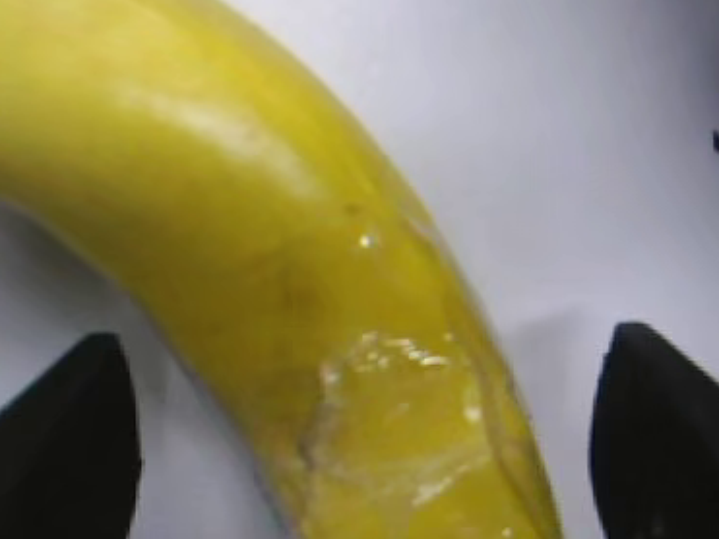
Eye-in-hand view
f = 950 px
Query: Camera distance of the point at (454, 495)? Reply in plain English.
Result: It's 10.9 cm away.
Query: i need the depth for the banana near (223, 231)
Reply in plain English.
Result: The camera is 10.0 cm from the banana near (223, 231).
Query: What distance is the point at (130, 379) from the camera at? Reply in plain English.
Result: About 12.0 cm.
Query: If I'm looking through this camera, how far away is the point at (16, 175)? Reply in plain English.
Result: I'd say 10.1 cm.
